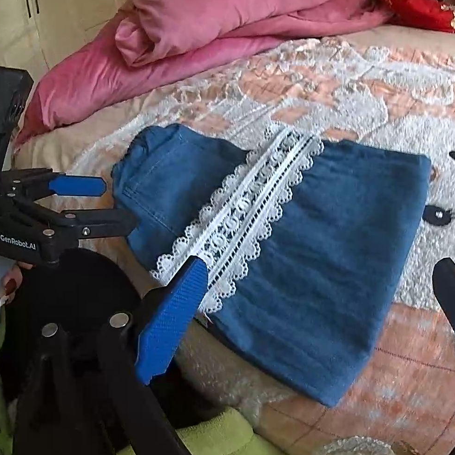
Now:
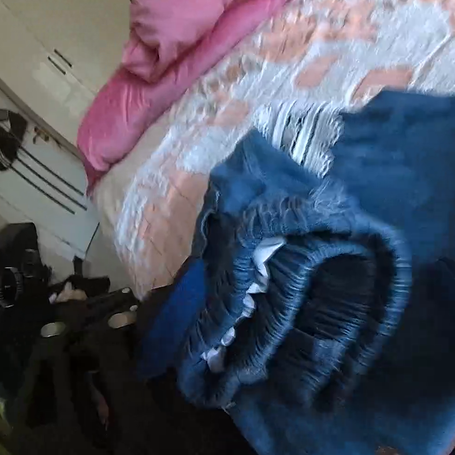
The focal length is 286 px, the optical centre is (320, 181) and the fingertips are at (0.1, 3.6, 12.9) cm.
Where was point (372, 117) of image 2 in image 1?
[342, 148]
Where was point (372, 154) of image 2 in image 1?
[337, 166]
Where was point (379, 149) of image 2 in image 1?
[341, 165]
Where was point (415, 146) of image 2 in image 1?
[361, 168]
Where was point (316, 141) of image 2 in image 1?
[306, 150]
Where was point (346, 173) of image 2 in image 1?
[321, 172]
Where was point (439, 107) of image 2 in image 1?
[378, 152]
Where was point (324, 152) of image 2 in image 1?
[310, 157]
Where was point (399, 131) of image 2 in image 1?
[354, 159]
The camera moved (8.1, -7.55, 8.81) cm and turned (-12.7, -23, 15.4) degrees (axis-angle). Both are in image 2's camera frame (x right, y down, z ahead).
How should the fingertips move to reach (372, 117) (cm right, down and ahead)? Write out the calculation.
In image 1: (342, 148)
Lens distortion: small
With the camera's turn undone = (342, 148) rotated by (12.7, 23, -15.4) degrees = (451, 50)
Disparity in x = 451 - 372 = 79 px
Pixels from centre = 451 - 320 = 131 px
Depth = (focal length * move right - pixels from centre * move ahead) / disparity = (286 * 8.1 - 131 * 8.81) / 79 = (2316.6 - 1154.11) / 79 = 1162.49 / 79 = 14.7 cm
Right of the camera = (x - centre x) * depth / focal length = (372 - 320) * 14.7 / 286 = 2.7 cm
Down from the camera = (y - centre y) * depth / focal length = (117 - 181) * 14.7 / 286 = -3.3 cm
Offset = (right, down, depth) - fingertips = (2.7, -3.3, 14.7) - (0.1, 3.6, 12.9) = (2.6, -6.9, 1.8) cm
Would the fingertips close on that exact spot? no
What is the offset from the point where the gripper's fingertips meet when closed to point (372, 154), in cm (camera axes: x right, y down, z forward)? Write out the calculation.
In image 1: (337, 166)
Lens distortion: small
With the camera's turn undone = (337, 166) rotated by (12.7, 23, -15.4) degrees = (449, 73)
Disparity in y = 73 - 154 = -81 px
Pixels from centre = 73 - 181 = -108 px
Depth = (focal length * move down - pixels from centre * move ahead) / disparity = (286 * (-7.55) - (-108) * 8.81) / (-81) = (-2159.3 - (-951.48)) / (-81) = -1207.82 / (-81) = 14.9 cm
Right of the camera = (x - centre x) * depth / focal length = (372 - 320) * 14.9 / 286 = 2.7 cm
Down from the camera = (y - centre y) * depth / focal length = (154 - 181) * 14.9 / 286 = -1.4 cm
Offset = (right, down, depth) - fingertips = (2.7, -1.4, 14.9) - (0.1, 3.6, 12.9) = (2.6, -5.0, 2.0) cm
Would the fingertips close on that exact spot? no
